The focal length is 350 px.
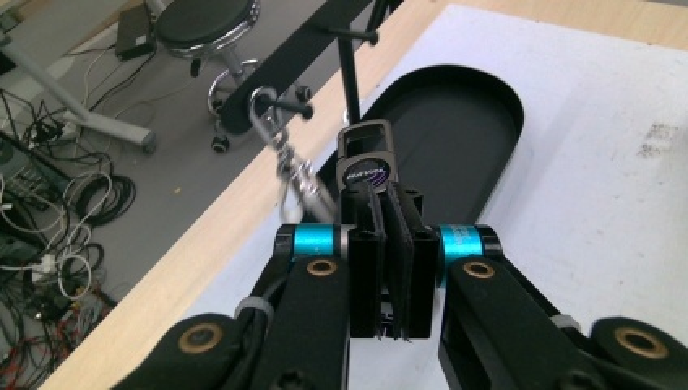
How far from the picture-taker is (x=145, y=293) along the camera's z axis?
373 mm

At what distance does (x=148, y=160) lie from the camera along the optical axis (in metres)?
1.399

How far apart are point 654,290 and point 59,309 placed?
55.64 inches

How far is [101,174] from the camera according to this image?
1364 mm

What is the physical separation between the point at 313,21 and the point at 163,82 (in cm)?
173.4

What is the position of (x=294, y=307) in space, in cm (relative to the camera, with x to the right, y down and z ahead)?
(-0.8, 2.0, 6.0)

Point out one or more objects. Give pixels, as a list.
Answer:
- silver clasp (279, 155)
- dark keychain tag (365, 166)

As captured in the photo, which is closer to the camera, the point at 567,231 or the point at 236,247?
the point at 567,231

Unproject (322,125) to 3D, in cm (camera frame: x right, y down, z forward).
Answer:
(-2.6, -8.7, 45.3)

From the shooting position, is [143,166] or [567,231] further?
[143,166]

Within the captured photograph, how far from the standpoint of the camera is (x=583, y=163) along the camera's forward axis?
34.7 cm

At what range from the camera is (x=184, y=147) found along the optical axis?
1400 mm

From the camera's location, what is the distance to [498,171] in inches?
14.03

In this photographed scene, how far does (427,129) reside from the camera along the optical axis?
0.401 m

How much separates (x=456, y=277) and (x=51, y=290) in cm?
144.7

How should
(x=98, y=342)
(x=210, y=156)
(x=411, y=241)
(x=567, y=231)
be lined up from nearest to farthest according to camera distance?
(x=411, y=241)
(x=567, y=231)
(x=98, y=342)
(x=210, y=156)

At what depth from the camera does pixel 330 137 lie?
43.9 centimetres

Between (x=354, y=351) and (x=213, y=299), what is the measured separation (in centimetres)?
14.4
